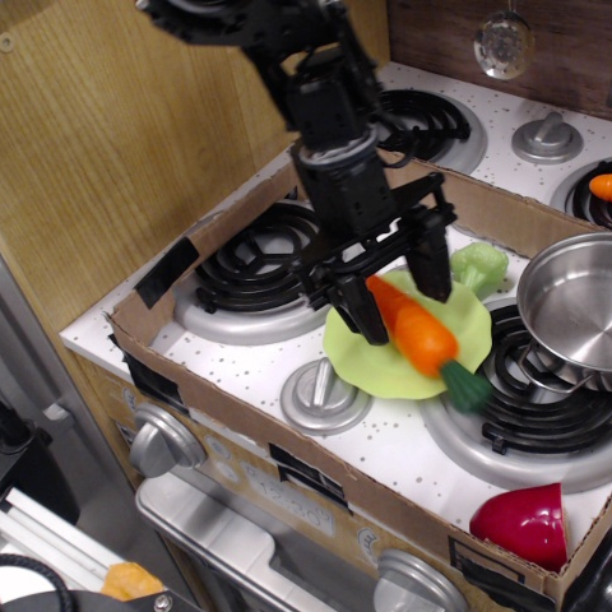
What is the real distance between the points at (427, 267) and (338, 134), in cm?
9.7
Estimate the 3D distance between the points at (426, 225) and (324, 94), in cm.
9.1
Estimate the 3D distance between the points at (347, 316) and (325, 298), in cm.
3.1
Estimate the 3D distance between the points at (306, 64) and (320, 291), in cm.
11.4
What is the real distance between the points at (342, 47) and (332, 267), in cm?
10.9
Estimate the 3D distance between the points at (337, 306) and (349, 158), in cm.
9.1
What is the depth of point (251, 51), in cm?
35.0
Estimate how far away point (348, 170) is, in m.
0.38
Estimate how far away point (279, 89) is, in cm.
37.2
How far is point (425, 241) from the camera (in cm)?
41.6
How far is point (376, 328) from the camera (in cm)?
41.6
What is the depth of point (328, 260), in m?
0.41
